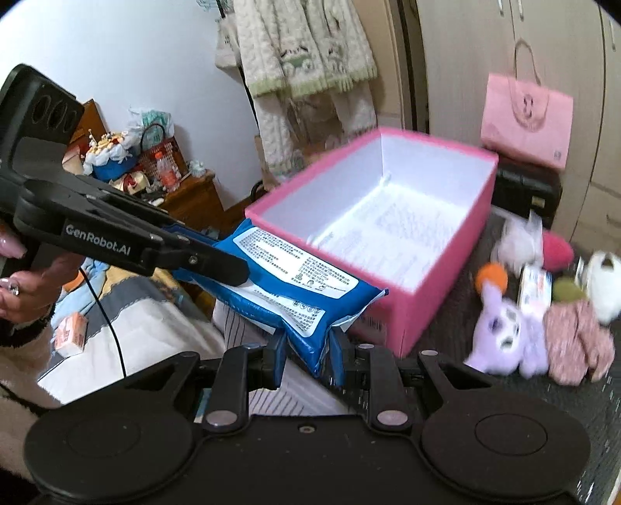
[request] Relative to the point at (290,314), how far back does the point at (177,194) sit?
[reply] 90.8 centimetres.
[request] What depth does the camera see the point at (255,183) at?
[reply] 172.6 centimetres.
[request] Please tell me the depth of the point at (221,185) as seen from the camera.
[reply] 157.9 centimetres.
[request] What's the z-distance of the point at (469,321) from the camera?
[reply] 28.3 centimetres.
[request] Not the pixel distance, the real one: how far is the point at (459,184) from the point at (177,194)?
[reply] 102.5 centimetres.
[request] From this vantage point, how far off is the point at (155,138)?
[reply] 110.1 centimetres.
